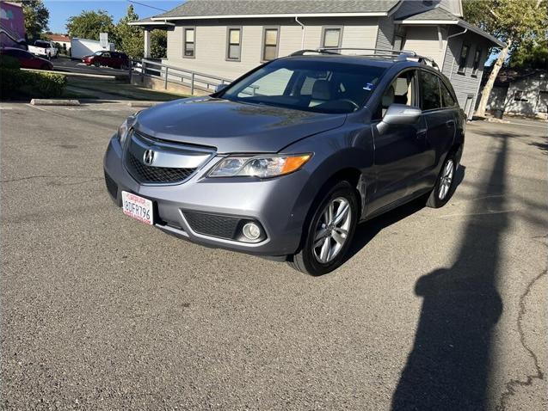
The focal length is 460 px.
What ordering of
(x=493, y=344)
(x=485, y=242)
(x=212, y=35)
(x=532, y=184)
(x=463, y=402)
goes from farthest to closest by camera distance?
(x=212, y=35)
(x=532, y=184)
(x=485, y=242)
(x=493, y=344)
(x=463, y=402)

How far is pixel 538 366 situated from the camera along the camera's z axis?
2.85 meters

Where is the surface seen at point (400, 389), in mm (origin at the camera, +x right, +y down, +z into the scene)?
(685, 995, 2499)

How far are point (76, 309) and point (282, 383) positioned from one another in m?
1.39

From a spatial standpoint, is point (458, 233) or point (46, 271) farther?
point (458, 233)

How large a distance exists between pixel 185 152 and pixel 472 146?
1196cm

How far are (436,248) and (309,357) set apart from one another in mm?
2462

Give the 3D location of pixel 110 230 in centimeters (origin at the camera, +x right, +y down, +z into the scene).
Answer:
(-147, 22, 415)

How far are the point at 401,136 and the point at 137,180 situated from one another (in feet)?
7.80

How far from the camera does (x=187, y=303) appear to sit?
10.2ft

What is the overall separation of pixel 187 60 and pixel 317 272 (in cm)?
2166

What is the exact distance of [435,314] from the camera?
3.32 metres

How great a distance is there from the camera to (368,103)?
3.91 meters

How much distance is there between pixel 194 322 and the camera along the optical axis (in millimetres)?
2892

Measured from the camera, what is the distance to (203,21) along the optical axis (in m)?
22.0

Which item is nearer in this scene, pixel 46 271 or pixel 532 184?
pixel 46 271

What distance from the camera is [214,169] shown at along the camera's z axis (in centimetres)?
306

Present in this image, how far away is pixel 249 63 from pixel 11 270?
18.9m

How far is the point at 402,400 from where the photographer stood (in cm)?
242

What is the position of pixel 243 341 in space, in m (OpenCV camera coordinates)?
(-0.18, 0.82, 2.76)

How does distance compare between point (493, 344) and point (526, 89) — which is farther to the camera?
point (526, 89)

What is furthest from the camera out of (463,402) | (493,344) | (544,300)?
(544,300)

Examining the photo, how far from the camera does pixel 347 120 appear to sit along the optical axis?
3.66 m
